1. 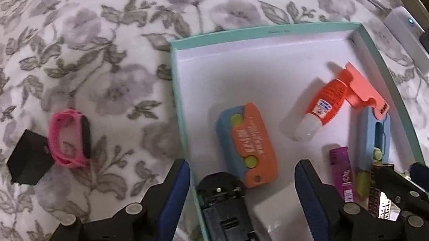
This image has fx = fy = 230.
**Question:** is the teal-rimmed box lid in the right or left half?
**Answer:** Right.

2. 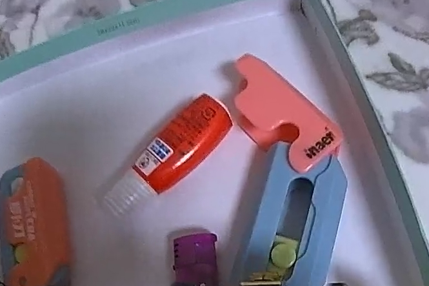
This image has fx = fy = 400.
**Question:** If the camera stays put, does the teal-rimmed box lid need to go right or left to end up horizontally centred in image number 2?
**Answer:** Right.

